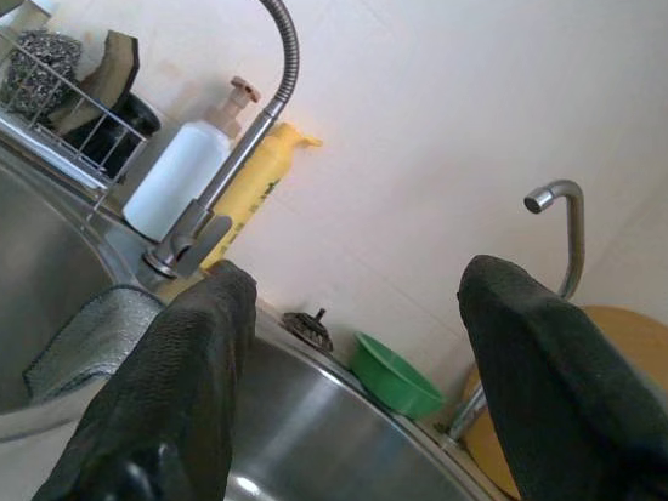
distance from the point at x=218, y=80 to the yellow bottle located at x=250, y=197 is roughly 0.134 meters
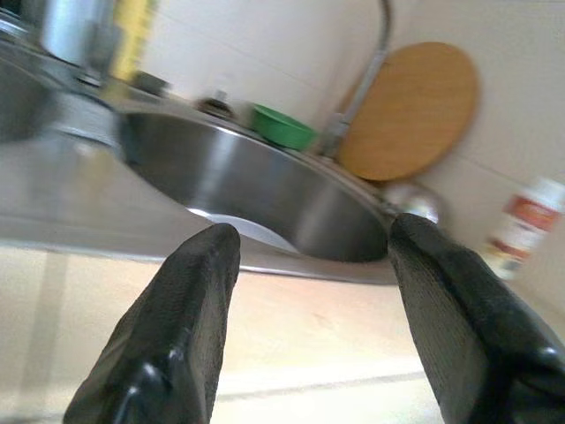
distance from the point at x=520, y=188 to the point at x=121, y=94 is roughly 0.570 meters
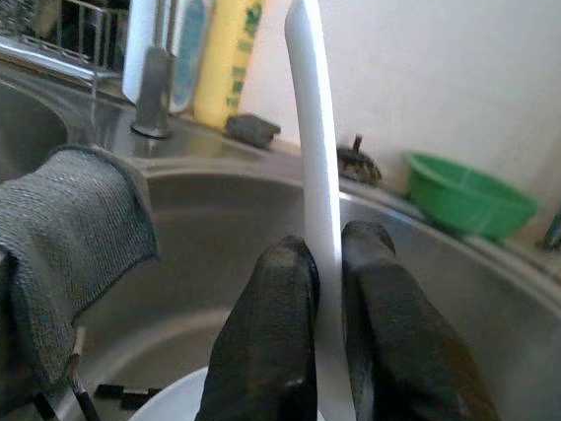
distance from the point at x=489, y=45 to the grey cloth located at x=63, y=230 is roughly 0.446 meters
